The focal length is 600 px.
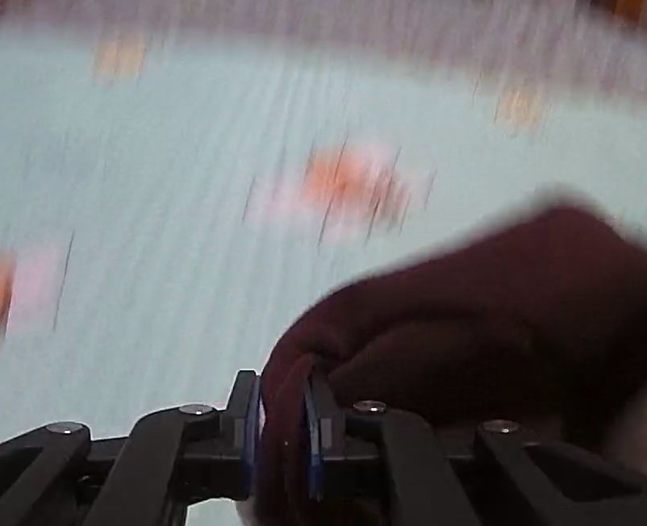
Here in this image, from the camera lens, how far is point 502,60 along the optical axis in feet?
3.228

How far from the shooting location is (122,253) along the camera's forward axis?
0.444 metres

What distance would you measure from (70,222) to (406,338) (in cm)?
40.3

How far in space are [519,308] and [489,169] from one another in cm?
52.1

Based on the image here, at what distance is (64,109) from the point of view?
0.646 metres

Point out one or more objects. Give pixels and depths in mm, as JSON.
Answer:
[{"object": "maroon sleeve", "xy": [452, 329], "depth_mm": 141}]

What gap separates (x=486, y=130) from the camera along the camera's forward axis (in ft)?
2.364

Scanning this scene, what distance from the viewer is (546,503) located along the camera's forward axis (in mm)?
73

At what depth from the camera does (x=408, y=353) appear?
139mm

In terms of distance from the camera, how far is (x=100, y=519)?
68 millimetres

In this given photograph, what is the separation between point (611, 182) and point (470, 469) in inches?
25.64

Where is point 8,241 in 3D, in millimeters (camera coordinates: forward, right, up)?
(439, -254, 16)

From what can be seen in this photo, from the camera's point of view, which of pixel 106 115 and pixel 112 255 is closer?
pixel 112 255

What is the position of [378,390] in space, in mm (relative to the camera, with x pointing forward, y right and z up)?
(138, 13, -29)

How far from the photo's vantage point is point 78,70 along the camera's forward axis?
755mm

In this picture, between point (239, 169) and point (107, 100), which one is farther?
point (107, 100)

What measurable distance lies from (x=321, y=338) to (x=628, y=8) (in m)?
4.300

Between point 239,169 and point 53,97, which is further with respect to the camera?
point 53,97
